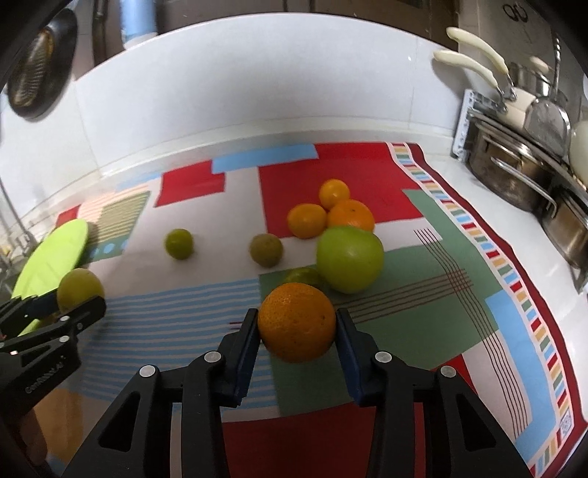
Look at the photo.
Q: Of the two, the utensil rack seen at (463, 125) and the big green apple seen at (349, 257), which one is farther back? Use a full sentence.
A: Comparing the big green apple seen at (349, 257) and the utensil rack seen at (463, 125), the more distant object is the utensil rack.
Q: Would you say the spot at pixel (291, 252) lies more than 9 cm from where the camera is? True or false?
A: true
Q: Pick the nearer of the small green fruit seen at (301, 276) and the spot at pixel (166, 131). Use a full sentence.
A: Of the small green fruit seen at (301, 276) and the spot at pixel (166, 131), the shallower in depth is the small green fruit seen at (301, 276).
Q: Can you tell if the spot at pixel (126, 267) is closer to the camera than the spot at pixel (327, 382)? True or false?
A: false
